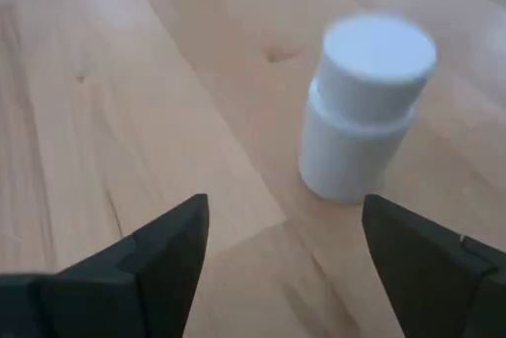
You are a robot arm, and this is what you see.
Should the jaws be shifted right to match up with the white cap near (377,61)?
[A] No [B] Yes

[B]

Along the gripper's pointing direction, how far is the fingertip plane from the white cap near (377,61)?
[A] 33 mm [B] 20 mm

[B]

